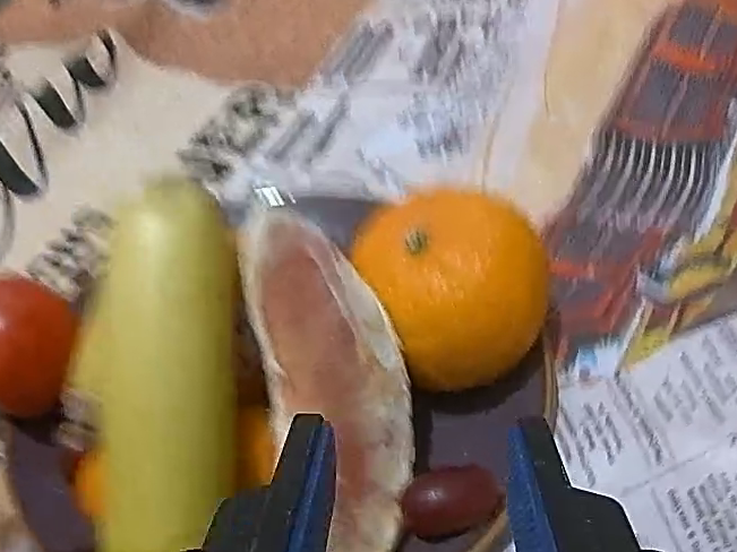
[request] Answer false or true: the orange at <455, 262> is to the left of the tomato at <15, 329>.
[reply] False.
[request] In the horizontal range covered by the orange at <455, 262> and the tomato at <15, 329>, is the orange at <455, 262> at the right or left end?
[reply] Right.
